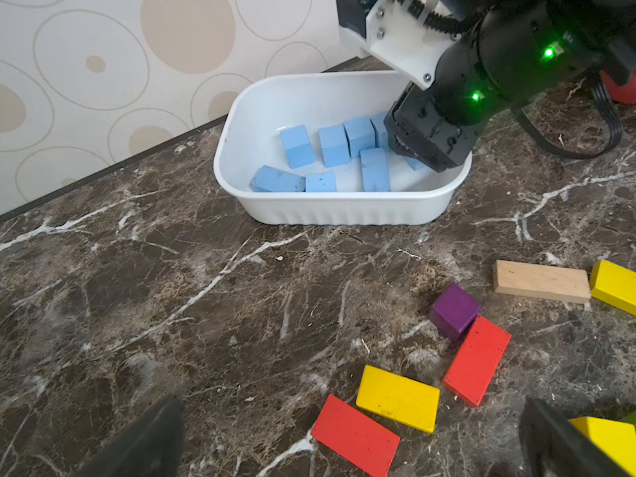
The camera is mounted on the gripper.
Q: How far is the blue cube near [297, 146] from where the picture was taken?
[a] 2.447 m
[b] 1.308 m
[c] 0.699 m
[d] 0.373 m
A: d
Q: What's the biggest dimension of the yellow cube near [394, 396]?
[a] 0.121 m
[b] 0.014 m
[c] 0.059 m
[d] 0.029 m
A: c
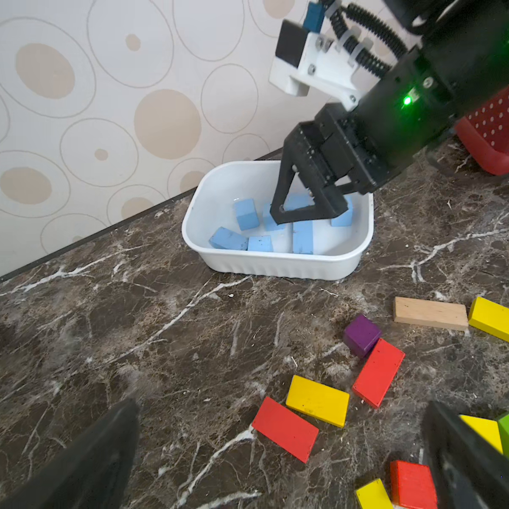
Q: How far is the yellow slab near [316, 400] from where the picture was taken?
[a] 0.146 m
[b] 0.287 m
A: b
Q: What's the biggest dimension of the yellow slab near [316, 400]?
[a] 0.119 m
[b] 0.030 m
[c] 0.015 m
[d] 0.060 m
A: d
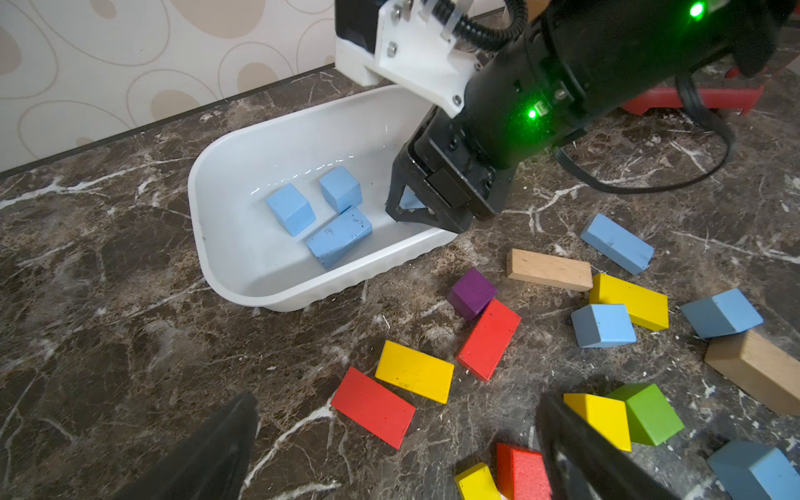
Q: How far is the blue brick near [615, 242] from where the picture was taken?
[a] 0.480 m
[b] 0.279 m
[c] 0.827 m
A: b
Q: What's the biggest dimension of the small red block near [376, 408]?
[a] 0.095 m
[b] 0.059 m
A: b
